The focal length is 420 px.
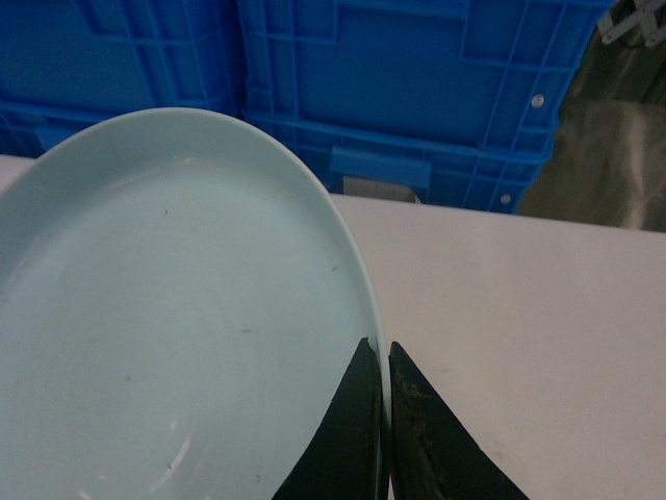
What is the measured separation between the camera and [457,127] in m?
0.400

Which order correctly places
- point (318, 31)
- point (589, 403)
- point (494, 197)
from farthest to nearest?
1. point (494, 197)
2. point (318, 31)
3. point (589, 403)

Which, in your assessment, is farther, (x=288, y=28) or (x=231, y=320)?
(x=288, y=28)

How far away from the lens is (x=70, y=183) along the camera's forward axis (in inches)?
5.77

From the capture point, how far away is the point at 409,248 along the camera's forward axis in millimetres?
379

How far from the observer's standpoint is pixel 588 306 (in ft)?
1.112

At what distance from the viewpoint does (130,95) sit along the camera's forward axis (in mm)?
402

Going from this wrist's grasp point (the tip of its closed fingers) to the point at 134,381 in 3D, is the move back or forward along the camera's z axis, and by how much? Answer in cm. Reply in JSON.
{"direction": "forward", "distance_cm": 2.7}

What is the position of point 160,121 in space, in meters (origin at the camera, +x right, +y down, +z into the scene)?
(-0.055, -0.043, 0.130)

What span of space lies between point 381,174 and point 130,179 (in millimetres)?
319

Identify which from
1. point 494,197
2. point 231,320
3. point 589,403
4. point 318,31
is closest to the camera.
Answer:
point 231,320

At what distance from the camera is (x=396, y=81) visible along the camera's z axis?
0.380m

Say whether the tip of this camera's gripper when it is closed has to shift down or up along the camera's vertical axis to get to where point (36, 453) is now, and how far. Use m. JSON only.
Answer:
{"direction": "down", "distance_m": 0.036}

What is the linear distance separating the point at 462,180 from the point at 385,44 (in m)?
0.155

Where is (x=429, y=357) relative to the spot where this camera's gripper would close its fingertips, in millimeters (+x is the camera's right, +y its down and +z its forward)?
(56, 48, 200)

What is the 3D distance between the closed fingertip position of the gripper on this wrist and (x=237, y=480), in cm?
5.0

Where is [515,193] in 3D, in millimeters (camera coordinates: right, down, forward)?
(185, -70, 436)

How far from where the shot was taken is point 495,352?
30.6 cm

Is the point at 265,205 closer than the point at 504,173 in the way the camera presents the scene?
Yes

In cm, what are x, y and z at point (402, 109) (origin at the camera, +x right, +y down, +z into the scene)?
(6.1, -14.3, 39.8)

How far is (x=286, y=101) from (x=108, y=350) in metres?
0.338

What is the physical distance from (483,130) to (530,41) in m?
0.084

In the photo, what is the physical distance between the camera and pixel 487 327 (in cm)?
32.2

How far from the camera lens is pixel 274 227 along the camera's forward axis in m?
0.124

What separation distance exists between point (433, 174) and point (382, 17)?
15.7 cm

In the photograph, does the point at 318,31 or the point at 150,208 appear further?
the point at 318,31

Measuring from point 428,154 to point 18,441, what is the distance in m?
0.381
